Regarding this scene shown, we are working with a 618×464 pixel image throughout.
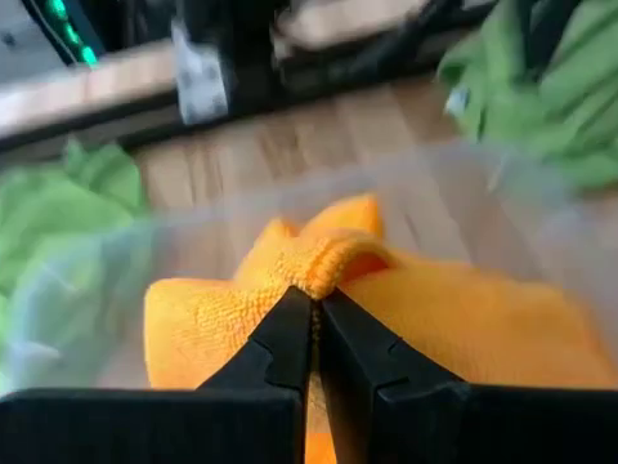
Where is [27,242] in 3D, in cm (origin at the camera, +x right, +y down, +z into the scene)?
(-26.1, 1.0, 36.5)

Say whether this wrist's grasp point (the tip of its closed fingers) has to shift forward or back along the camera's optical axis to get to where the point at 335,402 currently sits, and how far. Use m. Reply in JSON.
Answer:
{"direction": "back", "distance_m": 0.028}

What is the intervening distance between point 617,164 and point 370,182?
18.5 cm

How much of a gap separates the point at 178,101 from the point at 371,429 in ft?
1.521

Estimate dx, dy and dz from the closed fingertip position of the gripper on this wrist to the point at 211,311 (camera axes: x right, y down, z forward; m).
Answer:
(-0.028, 0.002, 0.003)

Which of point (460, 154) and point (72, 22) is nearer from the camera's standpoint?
point (460, 154)

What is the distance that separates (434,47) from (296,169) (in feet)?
0.662

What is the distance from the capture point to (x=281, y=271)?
0.108 meters

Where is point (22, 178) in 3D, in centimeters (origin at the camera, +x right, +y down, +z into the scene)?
(-29.5, -5.5, 40.5)

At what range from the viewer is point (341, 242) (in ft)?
0.366

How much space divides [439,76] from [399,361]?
417mm

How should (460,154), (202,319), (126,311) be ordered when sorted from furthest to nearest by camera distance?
(460,154) > (126,311) > (202,319)

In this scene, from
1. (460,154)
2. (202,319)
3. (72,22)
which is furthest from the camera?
(72,22)

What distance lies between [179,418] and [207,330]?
8.1cm

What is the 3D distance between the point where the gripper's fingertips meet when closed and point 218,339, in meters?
0.027

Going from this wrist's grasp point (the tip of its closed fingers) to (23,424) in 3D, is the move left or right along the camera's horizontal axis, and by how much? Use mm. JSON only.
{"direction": "left", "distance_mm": 25}

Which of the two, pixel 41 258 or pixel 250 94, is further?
pixel 250 94

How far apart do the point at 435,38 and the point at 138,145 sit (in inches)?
13.36

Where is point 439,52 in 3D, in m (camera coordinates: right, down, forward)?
(0.134, -0.185, 0.441)

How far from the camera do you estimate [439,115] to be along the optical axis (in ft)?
1.361

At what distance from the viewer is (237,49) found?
388 millimetres

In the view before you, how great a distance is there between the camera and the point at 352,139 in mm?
410

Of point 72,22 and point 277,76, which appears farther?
point 72,22

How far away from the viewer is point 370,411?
0.063m

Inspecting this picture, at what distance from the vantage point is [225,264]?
1.148 ft

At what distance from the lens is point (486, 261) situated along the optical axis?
32.9cm

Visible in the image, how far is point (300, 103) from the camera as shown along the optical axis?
44.3cm
